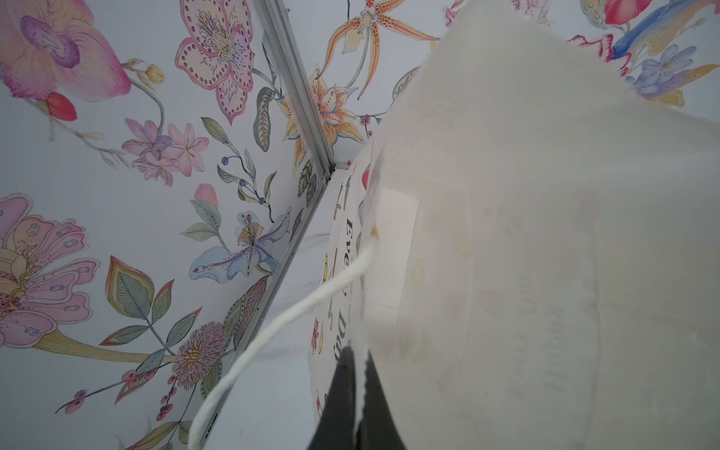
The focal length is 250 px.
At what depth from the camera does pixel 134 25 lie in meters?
0.27

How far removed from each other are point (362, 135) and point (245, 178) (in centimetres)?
27.1

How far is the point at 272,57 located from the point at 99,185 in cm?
33.3

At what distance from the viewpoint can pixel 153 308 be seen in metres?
0.32

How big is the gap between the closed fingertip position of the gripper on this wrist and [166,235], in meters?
0.34

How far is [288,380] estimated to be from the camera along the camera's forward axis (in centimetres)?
37.5

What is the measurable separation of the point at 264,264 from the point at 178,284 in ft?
0.57

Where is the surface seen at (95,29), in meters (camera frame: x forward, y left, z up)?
(0.239, 0.248, 0.168)

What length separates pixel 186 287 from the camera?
1.190ft

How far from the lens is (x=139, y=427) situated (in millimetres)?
325

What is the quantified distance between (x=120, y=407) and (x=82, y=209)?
228 millimetres

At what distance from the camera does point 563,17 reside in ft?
1.11

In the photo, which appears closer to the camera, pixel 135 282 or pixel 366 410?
pixel 366 410

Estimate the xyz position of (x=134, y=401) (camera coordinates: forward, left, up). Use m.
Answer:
(0.316, 0.279, -0.214)

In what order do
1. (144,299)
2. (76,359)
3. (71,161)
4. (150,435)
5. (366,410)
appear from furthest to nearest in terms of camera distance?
1. (150,435)
2. (144,299)
3. (76,359)
4. (71,161)
5. (366,410)

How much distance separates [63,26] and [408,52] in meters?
0.41

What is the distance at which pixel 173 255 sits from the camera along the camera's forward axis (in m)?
0.34

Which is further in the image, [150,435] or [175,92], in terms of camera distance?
[150,435]

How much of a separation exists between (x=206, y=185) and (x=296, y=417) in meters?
0.33

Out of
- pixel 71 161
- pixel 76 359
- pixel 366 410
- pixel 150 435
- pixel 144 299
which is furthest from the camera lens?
pixel 150 435

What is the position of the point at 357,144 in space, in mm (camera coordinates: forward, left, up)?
(599, -3, 165)

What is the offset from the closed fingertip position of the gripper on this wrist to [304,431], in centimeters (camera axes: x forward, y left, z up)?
(24.1, 6.8, -21.4)

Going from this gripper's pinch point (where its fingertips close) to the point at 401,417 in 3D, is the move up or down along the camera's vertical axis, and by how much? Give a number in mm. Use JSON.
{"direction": "down", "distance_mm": 51}

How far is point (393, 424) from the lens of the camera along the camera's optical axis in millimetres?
62

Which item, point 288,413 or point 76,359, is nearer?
point 76,359

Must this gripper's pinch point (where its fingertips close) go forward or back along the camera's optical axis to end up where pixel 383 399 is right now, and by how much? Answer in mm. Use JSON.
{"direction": "back", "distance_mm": 25}

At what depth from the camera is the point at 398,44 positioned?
0.42 metres
